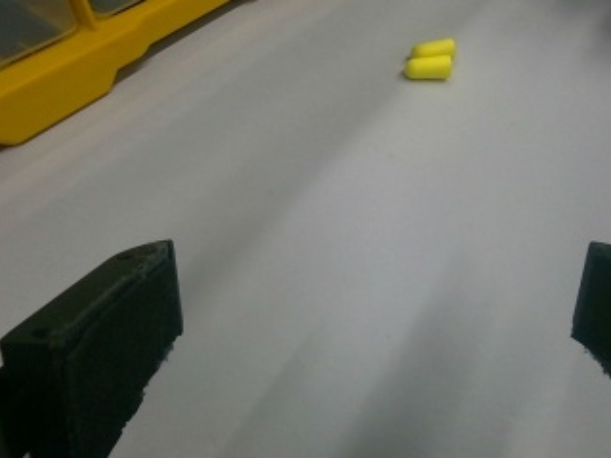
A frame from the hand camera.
Seen from the camera, the surface at [262, 382] lies at a depth of 138 millimetres.
From where the picture was taken, the earplugs at [430, 60] are about 222 millimetres away.
The photo places the surface at [346, 187] at a depth of 185 millimetres.
The distance from the camera to the surface at [256, 369] is 140 millimetres.
When the surface at [94, 165] and the surface at [167, 300] are compared by distance to the camera, the closer is the surface at [167, 300].
